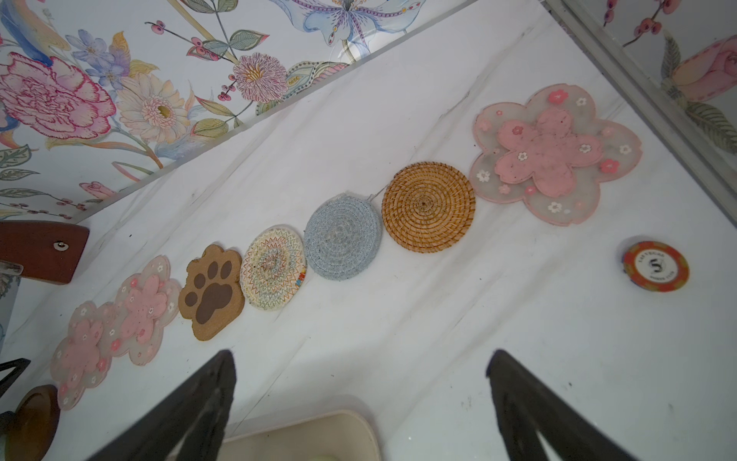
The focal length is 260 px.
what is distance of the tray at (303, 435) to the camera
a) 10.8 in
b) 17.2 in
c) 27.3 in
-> a
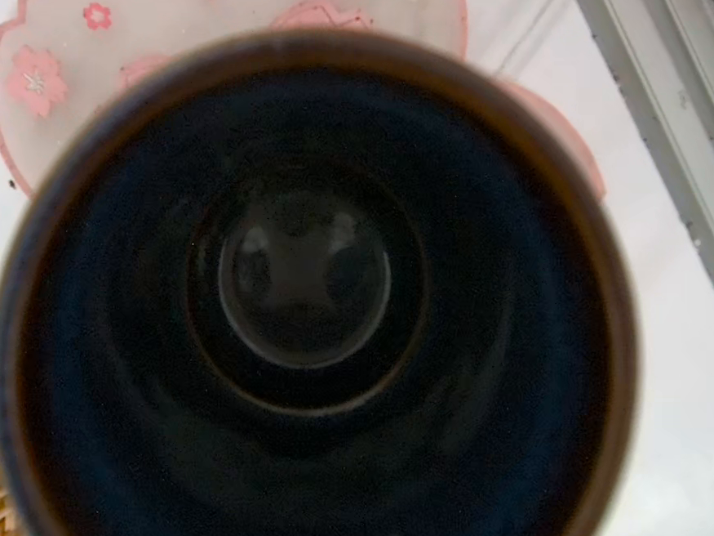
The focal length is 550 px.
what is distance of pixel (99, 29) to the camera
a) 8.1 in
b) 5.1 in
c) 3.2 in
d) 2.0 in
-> b
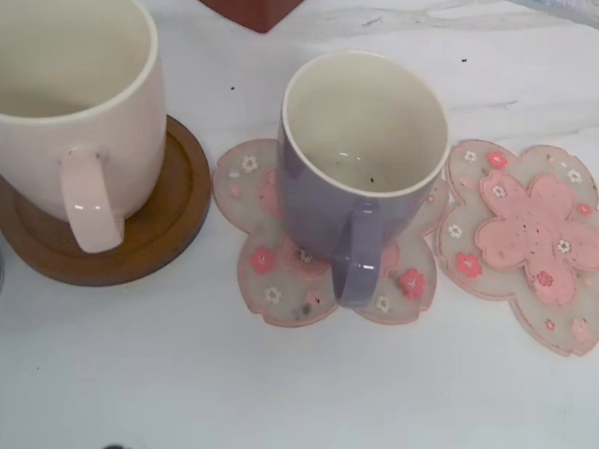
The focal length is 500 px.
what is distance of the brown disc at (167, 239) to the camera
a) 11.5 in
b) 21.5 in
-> a
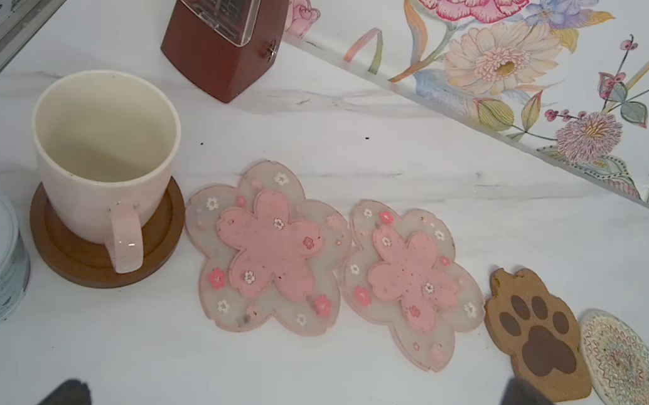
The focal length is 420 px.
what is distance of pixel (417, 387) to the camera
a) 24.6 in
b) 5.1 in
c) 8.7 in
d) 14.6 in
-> d
